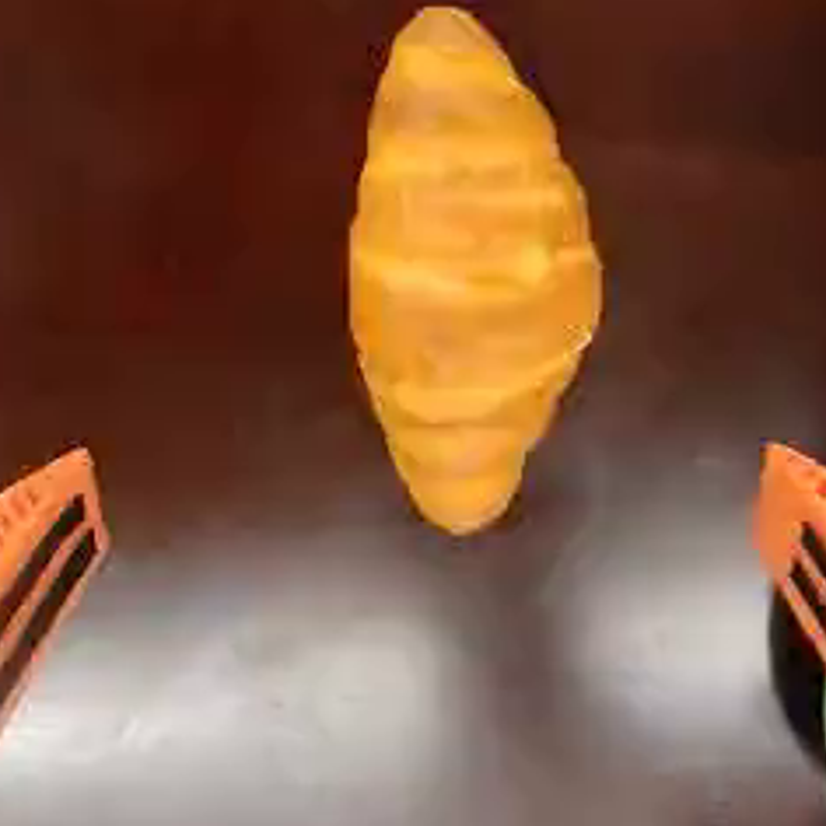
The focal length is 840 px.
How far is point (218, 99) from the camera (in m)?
0.222
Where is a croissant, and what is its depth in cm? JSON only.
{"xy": [470, 236], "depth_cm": 20.4}
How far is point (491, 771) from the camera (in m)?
0.312
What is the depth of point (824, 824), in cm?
36.4
